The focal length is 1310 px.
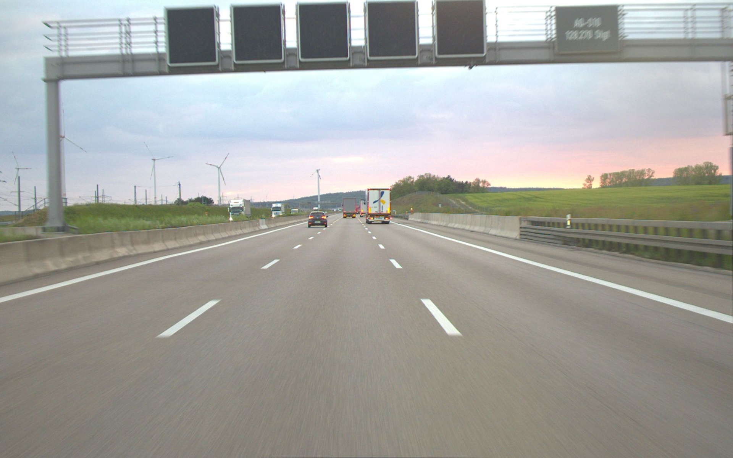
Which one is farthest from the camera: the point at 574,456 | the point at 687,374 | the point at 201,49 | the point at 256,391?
the point at 201,49

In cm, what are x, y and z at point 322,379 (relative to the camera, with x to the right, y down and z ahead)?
(-41, 149, 1264)

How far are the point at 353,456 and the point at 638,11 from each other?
96.9ft

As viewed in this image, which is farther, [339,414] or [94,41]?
[94,41]

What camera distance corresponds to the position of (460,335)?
1729 centimetres

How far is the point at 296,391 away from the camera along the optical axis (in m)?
11.8

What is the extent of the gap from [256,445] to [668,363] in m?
6.31

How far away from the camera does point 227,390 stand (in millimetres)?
11877

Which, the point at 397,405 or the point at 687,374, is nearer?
the point at 397,405

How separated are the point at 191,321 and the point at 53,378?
6.78 m

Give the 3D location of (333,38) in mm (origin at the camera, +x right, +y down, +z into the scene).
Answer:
(-861, -5104, 36152)

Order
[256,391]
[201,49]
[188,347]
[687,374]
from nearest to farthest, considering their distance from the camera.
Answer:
[256,391] < [687,374] < [188,347] < [201,49]

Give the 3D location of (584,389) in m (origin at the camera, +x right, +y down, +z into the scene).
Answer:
(2.01, 1.50, 11.94)

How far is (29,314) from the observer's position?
68.1 feet

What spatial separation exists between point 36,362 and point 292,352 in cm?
288

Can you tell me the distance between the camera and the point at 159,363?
1397cm

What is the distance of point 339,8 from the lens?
3606cm

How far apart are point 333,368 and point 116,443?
4705mm

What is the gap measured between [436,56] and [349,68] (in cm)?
246

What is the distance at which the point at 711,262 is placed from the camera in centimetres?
3495

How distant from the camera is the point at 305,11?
118 ft

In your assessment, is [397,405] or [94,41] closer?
[397,405]

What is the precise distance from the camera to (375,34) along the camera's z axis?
117ft
